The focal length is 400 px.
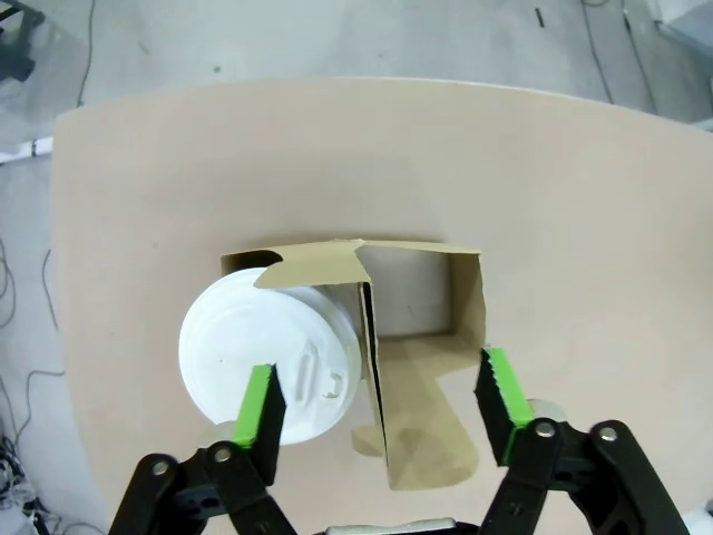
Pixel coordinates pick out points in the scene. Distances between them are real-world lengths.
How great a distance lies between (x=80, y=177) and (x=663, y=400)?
28.56 inches

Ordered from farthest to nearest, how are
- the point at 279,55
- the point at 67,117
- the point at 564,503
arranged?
the point at 279,55
the point at 564,503
the point at 67,117

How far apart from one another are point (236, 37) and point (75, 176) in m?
1.095

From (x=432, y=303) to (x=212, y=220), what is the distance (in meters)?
0.214

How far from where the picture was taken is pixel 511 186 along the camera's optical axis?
36.2 centimetres

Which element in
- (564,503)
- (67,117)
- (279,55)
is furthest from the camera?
(279,55)

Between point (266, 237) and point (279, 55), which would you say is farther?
point (279, 55)

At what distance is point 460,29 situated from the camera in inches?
47.10

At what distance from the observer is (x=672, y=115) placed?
1256mm

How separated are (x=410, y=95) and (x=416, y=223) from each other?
0.121 metres

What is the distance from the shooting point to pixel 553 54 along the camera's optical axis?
121.7 cm

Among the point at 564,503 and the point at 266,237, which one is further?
the point at 564,503

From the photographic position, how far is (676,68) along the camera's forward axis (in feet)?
4.090

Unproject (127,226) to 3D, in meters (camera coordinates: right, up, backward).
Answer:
(-0.218, 0.044, -0.342)

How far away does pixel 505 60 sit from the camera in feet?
3.965

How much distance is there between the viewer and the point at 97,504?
4.133ft

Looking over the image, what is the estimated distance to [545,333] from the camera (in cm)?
37.6

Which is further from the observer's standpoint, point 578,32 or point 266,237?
point 578,32

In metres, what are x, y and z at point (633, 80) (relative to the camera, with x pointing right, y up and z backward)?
(1.125, 0.782, -1.233)

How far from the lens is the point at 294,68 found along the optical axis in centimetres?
117.9

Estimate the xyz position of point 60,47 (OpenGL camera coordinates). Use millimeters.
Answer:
(-1197, 915, -1130)

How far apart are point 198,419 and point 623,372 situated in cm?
46.5

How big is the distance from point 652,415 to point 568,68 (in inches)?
51.88
